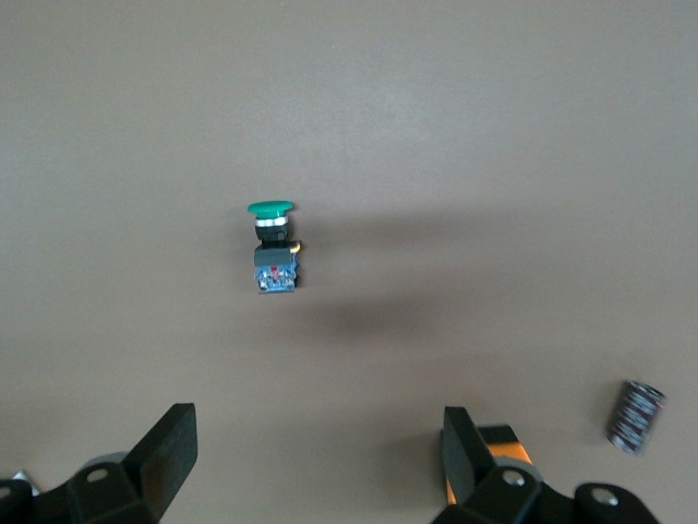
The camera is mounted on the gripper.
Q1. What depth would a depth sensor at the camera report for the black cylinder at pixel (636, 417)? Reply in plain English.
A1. Approximately 39.0 cm.

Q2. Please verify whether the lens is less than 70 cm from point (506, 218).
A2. yes

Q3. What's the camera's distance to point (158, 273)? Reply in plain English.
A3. Estimated at 40.2 cm.

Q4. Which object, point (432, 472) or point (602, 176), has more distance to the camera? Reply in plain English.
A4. Looks like point (432, 472).

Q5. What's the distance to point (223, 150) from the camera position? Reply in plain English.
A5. Maybe 37.5 cm.

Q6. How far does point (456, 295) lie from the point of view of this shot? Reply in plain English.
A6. 39.4 cm or so.

